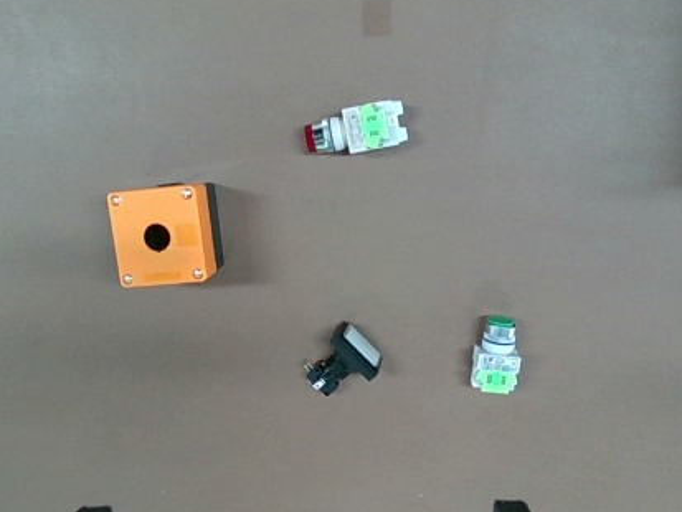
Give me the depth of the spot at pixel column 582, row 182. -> Measured from the camera, the spot at pixel column 582, row 182 is 0.547 meters away.
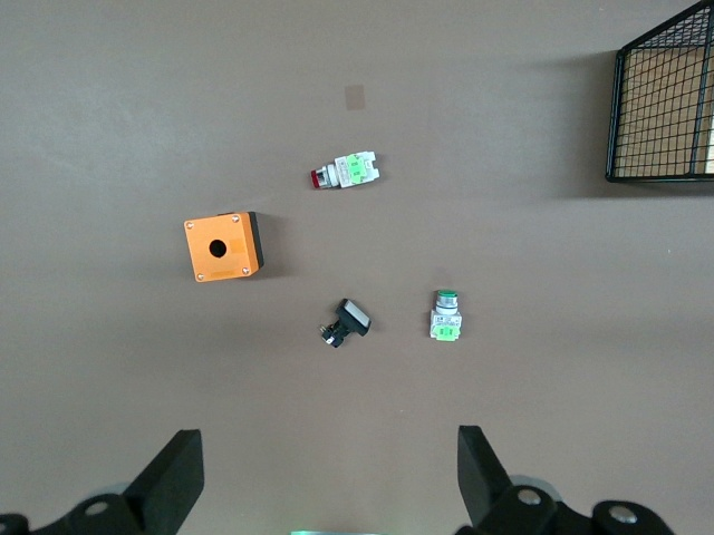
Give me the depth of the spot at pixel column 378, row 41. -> Measured from the camera, the spot at pixel column 378, row 41 is 0.527 meters away.
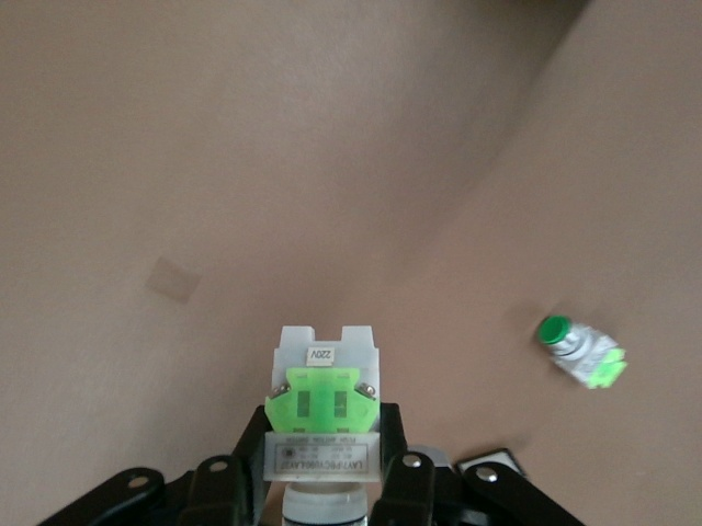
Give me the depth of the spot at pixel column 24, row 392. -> Measured from the camera, the spot at pixel column 24, row 392 is 0.279 meters away.
